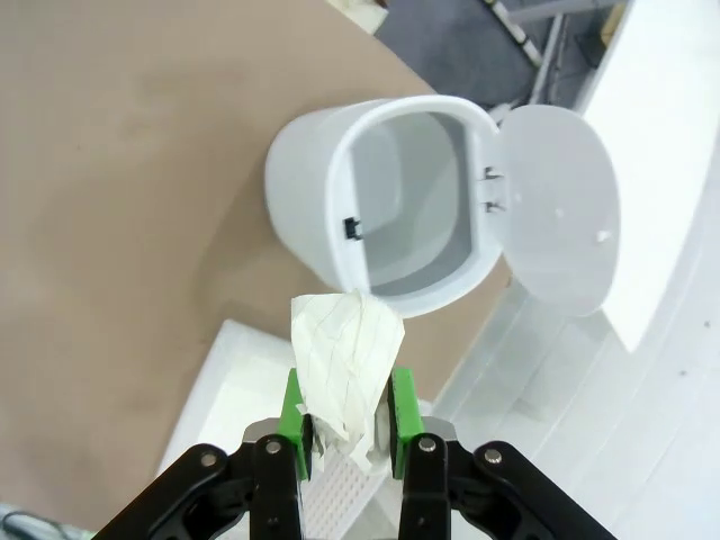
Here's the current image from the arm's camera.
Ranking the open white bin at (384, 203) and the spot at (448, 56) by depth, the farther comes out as the spot at (448, 56).
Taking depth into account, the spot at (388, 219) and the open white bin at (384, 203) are 0.016m apart.
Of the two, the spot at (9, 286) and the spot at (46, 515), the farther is the spot at (46, 515).
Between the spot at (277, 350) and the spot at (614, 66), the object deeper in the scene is the spot at (614, 66).
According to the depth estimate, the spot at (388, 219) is 0.369m from the camera.
